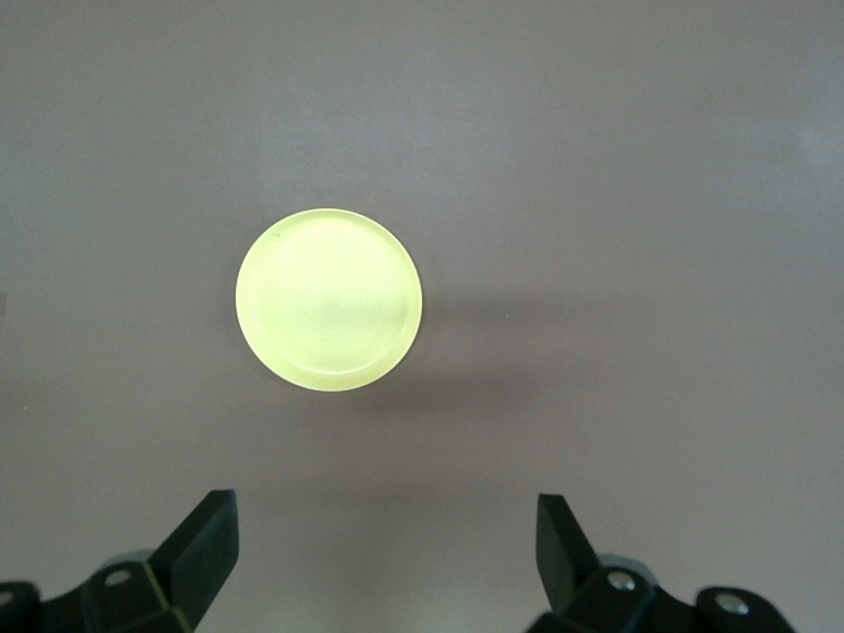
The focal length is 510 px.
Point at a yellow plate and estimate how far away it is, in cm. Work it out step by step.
Location: (330, 289)
Endpoints: (236, 300), (421, 300)
Size in the image = 421 - 236 = 185 px
Real size ≈ 18.6 cm
Depth = focal length * real size / size in the image = 510 * 18.6 / 185 = 51.3 cm
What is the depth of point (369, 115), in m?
0.498
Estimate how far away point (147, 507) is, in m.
0.560
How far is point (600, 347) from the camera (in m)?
0.549
